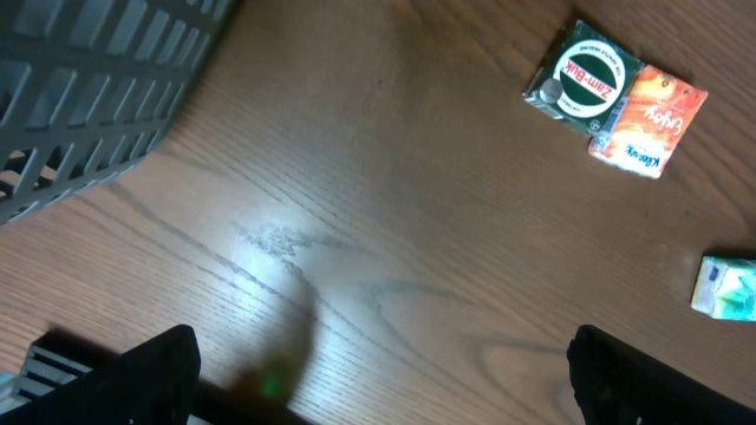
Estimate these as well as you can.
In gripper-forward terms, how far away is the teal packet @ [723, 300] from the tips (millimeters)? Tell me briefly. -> 195 mm or so.
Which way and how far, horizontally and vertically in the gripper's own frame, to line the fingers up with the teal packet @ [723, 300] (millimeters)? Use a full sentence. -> Move the gripper 300 mm to the right and 143 mm down.
